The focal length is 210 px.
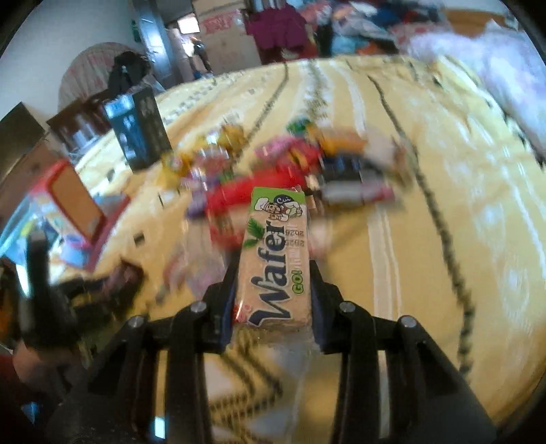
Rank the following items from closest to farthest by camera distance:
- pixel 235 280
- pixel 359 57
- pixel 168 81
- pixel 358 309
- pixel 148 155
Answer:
pixel 358 309 < pixel 235 280 < pixel 148 155 < pixel 359 57 < pixel 168 81

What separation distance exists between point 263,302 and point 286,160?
0.265 metres

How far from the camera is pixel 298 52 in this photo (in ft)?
3.879

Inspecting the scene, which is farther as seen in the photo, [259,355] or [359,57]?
[359,57]

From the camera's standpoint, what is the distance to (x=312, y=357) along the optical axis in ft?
0.457

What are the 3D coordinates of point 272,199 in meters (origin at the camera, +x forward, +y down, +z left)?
(0.130, -0.011, -0.002)

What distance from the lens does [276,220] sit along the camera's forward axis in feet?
0.398

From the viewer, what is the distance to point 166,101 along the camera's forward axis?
0.871 metres

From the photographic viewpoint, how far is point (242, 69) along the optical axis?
1327 millimetres

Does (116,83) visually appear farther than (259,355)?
Yes

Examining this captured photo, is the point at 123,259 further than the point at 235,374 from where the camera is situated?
Yes

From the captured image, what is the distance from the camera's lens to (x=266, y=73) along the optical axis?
0.838m

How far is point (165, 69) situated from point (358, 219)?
275.0 cm

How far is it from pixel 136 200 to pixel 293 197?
0.345 meters

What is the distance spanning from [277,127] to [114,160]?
523 mm

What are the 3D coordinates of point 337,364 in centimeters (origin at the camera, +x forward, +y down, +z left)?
(13.1, 11.7, -5.4)

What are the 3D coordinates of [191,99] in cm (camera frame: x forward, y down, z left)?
(74.9, -49.9, 33.0)

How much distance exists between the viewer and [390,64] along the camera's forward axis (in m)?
0.576

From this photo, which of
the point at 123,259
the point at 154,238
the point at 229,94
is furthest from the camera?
the point at 229,94

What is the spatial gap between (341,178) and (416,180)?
12.3 centimetres

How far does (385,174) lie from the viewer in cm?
26.3

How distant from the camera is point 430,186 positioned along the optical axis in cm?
23.1

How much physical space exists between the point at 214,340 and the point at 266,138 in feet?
1.316
